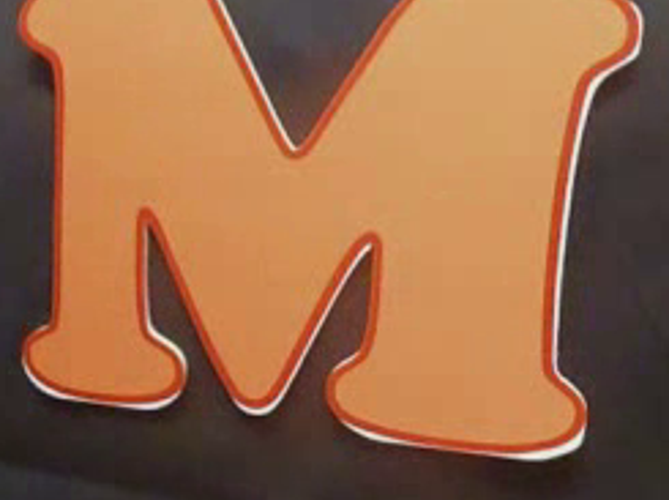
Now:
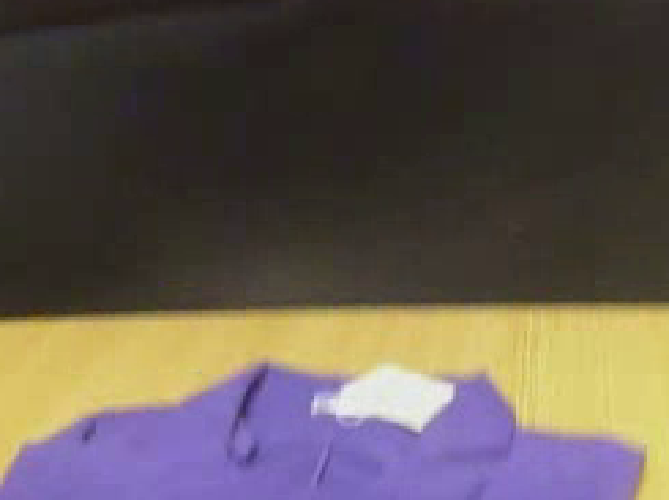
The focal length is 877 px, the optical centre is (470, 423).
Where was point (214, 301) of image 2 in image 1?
out of view
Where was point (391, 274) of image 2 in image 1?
out of view
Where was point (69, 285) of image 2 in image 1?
out of view
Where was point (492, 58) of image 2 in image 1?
out of view
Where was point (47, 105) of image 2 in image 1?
out of view
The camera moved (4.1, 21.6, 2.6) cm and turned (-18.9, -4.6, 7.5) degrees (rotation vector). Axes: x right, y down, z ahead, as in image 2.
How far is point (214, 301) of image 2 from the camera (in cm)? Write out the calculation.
Match in image 1: out of view, so can't triangulate
Estimated depth: about 74.8 cm
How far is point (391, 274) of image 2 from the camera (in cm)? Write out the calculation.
Match in image 1: out of view, so can't triangulate
Estimated depth: about 71.3 cm
